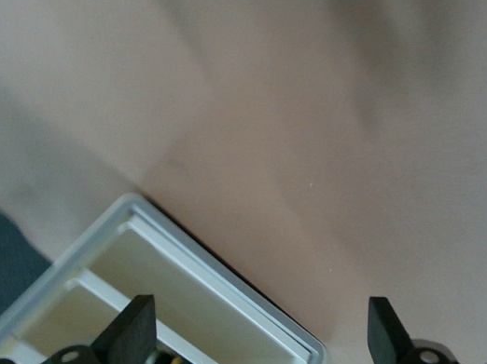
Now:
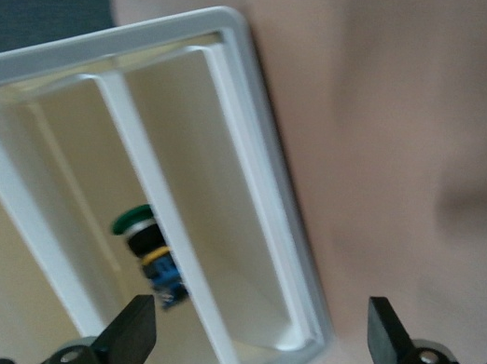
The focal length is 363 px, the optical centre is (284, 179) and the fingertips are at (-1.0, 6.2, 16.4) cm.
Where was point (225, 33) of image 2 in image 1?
[135, 209]
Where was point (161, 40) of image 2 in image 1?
[102, 234]
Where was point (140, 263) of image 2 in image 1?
out of view
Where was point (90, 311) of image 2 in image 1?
out of view
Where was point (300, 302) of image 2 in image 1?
[285, 336]
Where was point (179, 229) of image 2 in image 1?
[179, 338]
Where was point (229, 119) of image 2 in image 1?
[167, 255]
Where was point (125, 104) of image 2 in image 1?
[101, 286]
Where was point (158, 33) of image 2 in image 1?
[100, 231]
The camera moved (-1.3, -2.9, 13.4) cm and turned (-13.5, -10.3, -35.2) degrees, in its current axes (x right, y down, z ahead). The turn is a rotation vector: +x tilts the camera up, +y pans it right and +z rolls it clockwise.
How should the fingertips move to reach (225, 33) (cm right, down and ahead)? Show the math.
Match in image 1: (135, 209)
Lens distortion: small
Corrected for the turn = (135, 209) rotated by (13.5, 10.3, 35.2) degrees = (234, 58)
Parallax in y = 58 − 33 = 25 px
Pixels from centre = 58 − 179 = -121 px
Depth = (focal length × move down − pixels from centre × move ahead) / parallax = (363 × (-2.9) − (-121) × 13.4) / 25 = (-1052.7 − (-1621.4)) / 25 = 568.7 / 25 = 22.7 cm
Right of the camera ≈ -3.8 cm
Down from the camera ≈ -9.3 cm
Offset = (right, down, depth) − fingertips = (-3.8, -9.3, 22.7) − (-1.0, 6.2, 16.4) = (-2.8, -15.5, 6.3) cm
If I closed now, would that point be between the fingertips? no
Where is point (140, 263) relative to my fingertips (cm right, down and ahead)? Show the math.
Match in image 1: out of view, so can't triangulate
Estimated depth ≈ 26.3 cm
Right of the camera = (x − centre x) × depth / focal length = (140 − 284) × 26.3 / 363 = -10.4 cm
Down from the camera = (y − centre y) × depth / focal length = (263 − 179) × 26.3 / 363 = 6.1 cm
Offset = (right, down, depth) − fingertips = (-10.4, 6.1, 26.3) − (-1.0, 6.2, 16.4) = (-9.4, -0.1, 9.9) cm
If I closed now, would that point be between the fingertips? no
